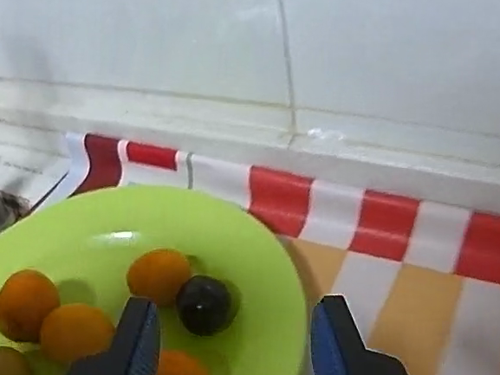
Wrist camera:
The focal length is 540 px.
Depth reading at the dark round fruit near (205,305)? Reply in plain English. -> The depth is 10.1 in.
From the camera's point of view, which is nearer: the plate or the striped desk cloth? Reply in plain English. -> Should be the striped desk cloth.
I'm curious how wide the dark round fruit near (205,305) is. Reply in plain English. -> Around 1.1 in across.
